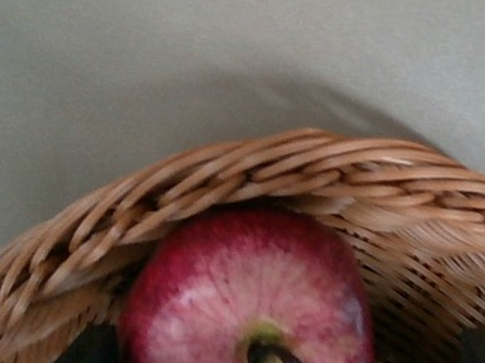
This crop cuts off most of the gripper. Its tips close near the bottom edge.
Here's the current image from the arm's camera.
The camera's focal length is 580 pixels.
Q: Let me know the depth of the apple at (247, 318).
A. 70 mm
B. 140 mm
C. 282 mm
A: B
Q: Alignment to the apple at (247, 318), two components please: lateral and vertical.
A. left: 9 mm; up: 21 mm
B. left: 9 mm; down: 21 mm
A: A
